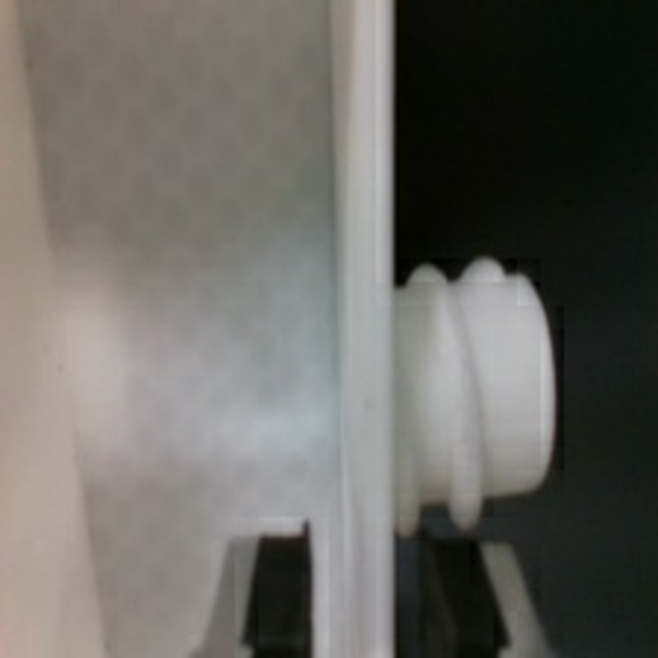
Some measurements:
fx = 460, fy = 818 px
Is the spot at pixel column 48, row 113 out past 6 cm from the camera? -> yes
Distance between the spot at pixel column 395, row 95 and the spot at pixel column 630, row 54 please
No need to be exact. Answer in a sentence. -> That's roughly 5 cm.
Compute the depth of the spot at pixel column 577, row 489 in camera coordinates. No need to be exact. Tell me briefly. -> About 12 cm.
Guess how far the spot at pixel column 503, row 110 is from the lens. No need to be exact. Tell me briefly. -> Roughly 10 cm.
